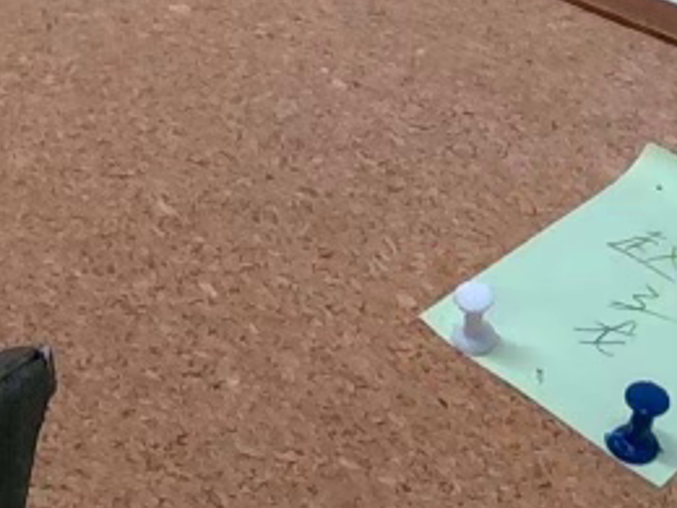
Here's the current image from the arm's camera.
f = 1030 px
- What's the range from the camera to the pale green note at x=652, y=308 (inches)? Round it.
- 7 in
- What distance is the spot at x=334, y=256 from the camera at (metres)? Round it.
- 0.20 m
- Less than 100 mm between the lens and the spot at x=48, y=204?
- Nope
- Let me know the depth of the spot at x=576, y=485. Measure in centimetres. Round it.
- 16 cm
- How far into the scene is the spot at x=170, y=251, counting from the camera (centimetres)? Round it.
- 19 cm
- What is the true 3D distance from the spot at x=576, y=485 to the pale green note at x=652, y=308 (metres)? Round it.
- 0.05 m
